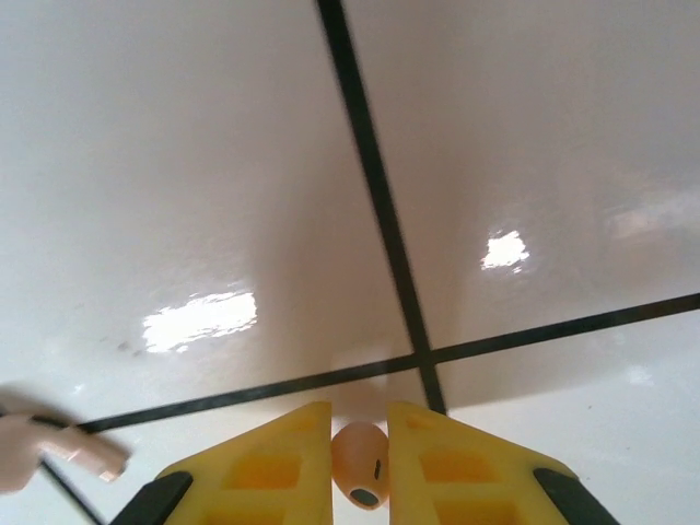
- If I'm looking through this camera, how far away is pixel 175,447 in inches? A rough figure will do.
- 4 inches
- What's the depth to pixel 345,312 in inches? A rough figure will do.
- 3 inches
- Depth reading at pixel 69,101 in inches? A rough figure will do.
- 3 inches
- I want to know how far pixel 158,403 is from the camera. (in inches) A rough figure will do.
- 4 inches
- Pixel 509,186 — depth in inches? A rough figure will do.
- 3 inches
- the depth at pixel 364,164 in inches? A rough figure will do.
- 3 inches
- What is the distance between the camera and pixel 413,342 in inches? A rough figure will do.
- 4 inches
